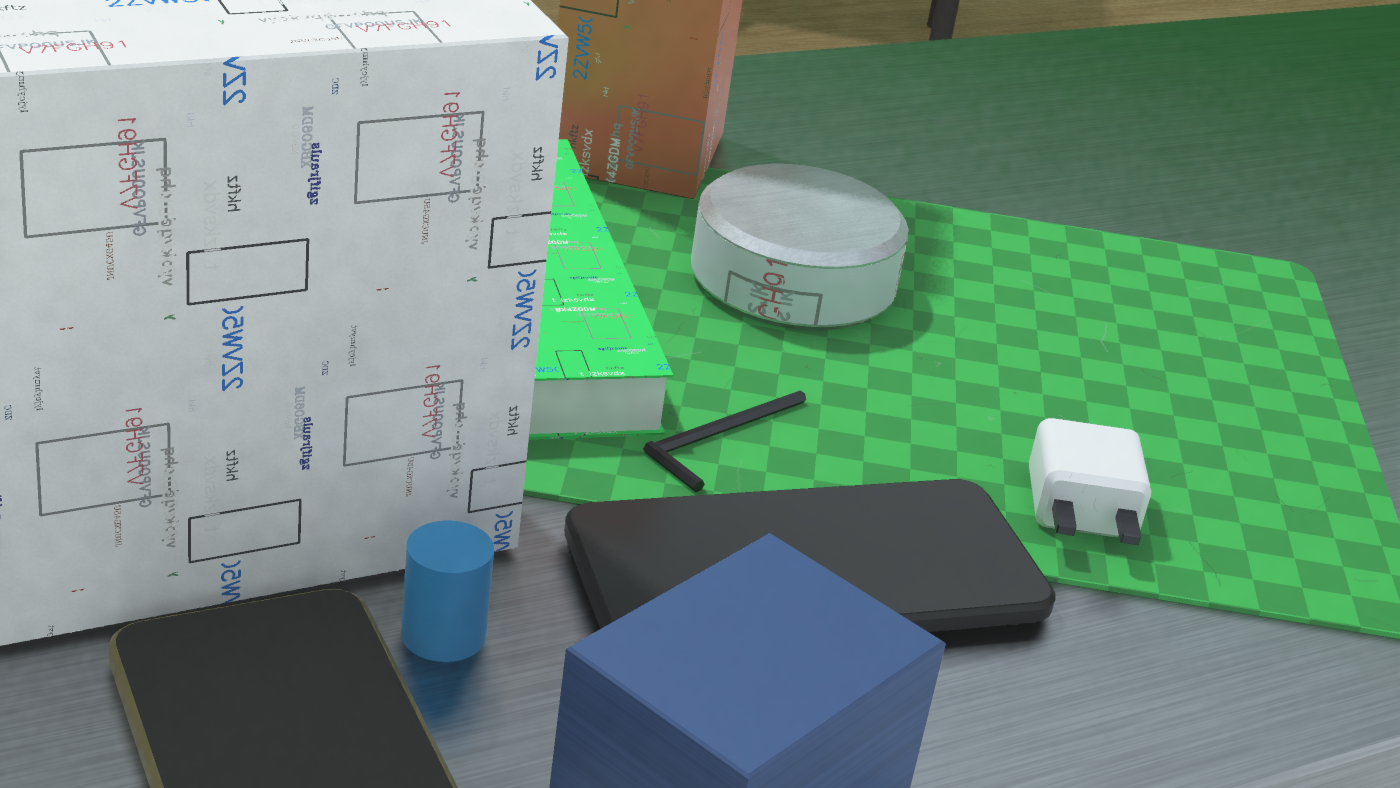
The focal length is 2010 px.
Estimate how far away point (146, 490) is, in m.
0.570
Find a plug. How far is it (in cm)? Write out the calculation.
Pixel: (1089, 479)
Edges: (1030, 472), (1150, 489)
Size in the image = sqrt((1150 - 1030)^2 + (489 - 472)^2) = 121 px
Physical size ≈ 4.1 cm
Depth = focal length * physical size / size in the image = 2010 * 4.1 / 121 = 68.1 cm
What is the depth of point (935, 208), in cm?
90.1
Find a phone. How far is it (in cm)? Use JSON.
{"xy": [849, 530], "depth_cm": 66.5}
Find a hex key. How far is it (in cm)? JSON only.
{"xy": [711, 430], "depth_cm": 71.5}
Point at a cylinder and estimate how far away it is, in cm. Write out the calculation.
Pixel: (446, 590)
Edges: (442, 661), (452, 521)
Size in the image = sqrt((452 - 442)^2 + (661 - 521)^2) = 140 px
Physical size ≈ 4.2 cm
Depth = focal length * physical size / size in the image = 2010 * 4.2 / 140 = 60.3 cm
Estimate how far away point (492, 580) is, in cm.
63.4
